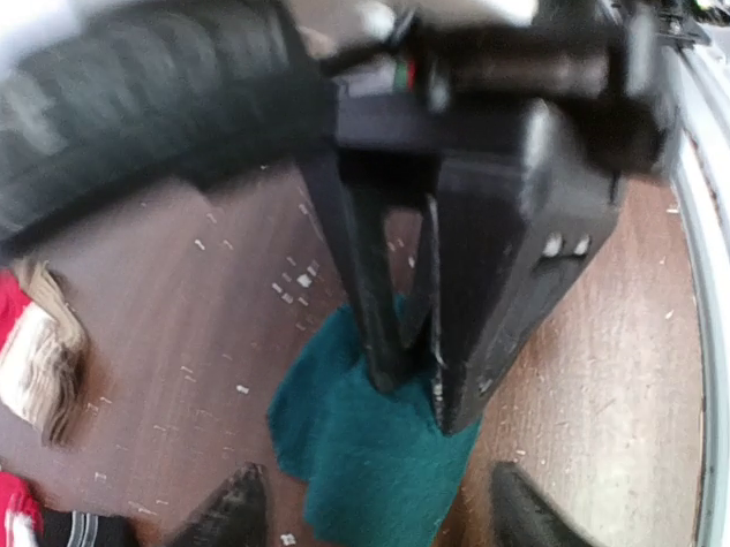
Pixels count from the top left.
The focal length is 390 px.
> Depth reading at the spot at (x=88, y=329)?
~23.6 centimetres
> What's the depth to the spot at (x=615, y=464)?
~10.7 centimetres
> distance from camera to the spot at (x=183, y=279)?
~22.3 centimetres
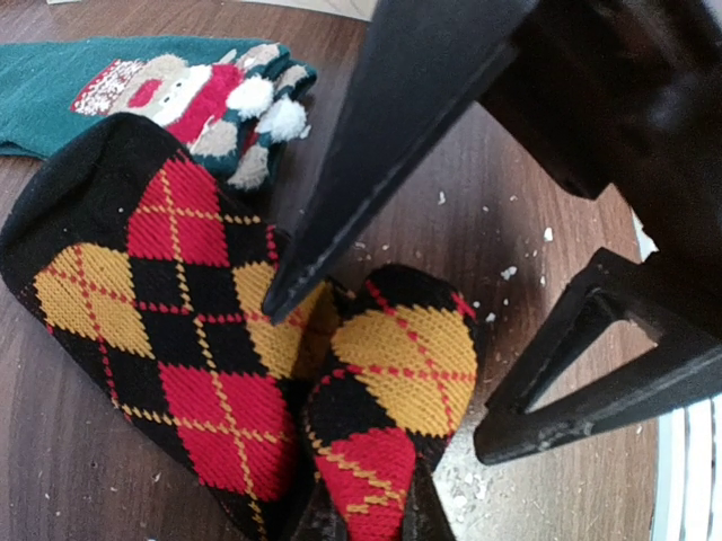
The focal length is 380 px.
> Depth reading at the spot at (x=668, y=358)?
~6.7 centimetres
> What's the depth to the spot at (x=119, y=310)?
~9.7 centimetres
> distance from camera to the spot at (x=329, y=250)?
~6.7 centimetres
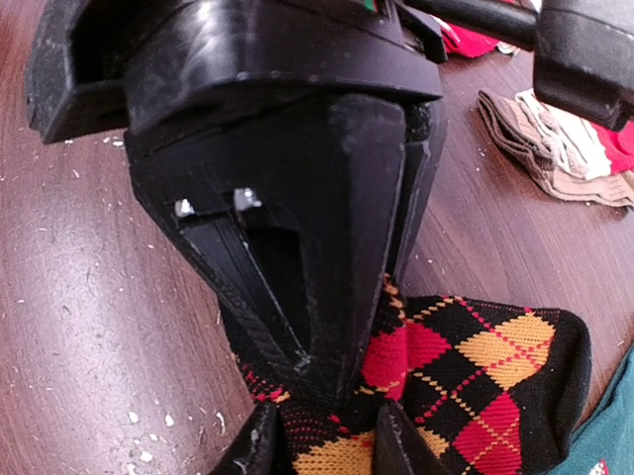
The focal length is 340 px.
> Depth reading at the spot at (x=65, y=391)?
~8.8 centimetres
> What's the depth to the spot at (x=32, y=208)?
~10.9 centimetres
> distance from camera to the spot at (x=436, y=154)?
~7.9 centimetres
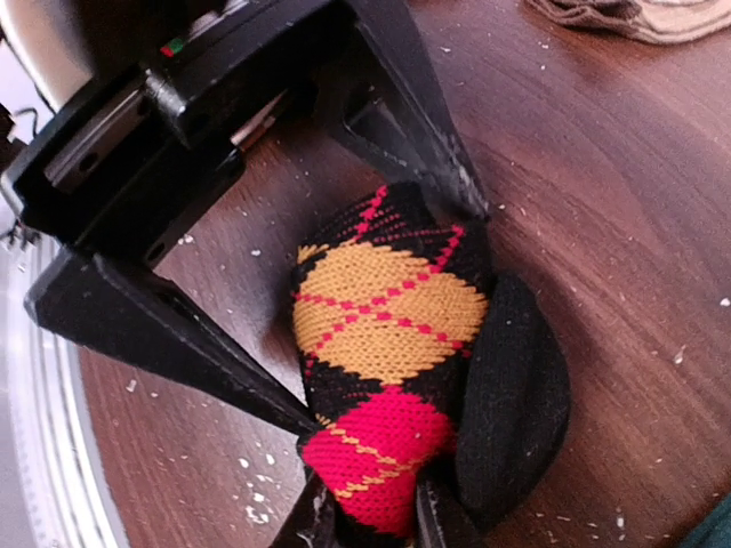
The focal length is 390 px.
> Depth reading at the spot at (x=289, y=19)?
~7.9 centimetres
> What's the depth to the spot at (x=380, y=389)?
~7.7 centimetres
> distance from camera to the spot at (x=199, y=291)?
~17.1 centimetres
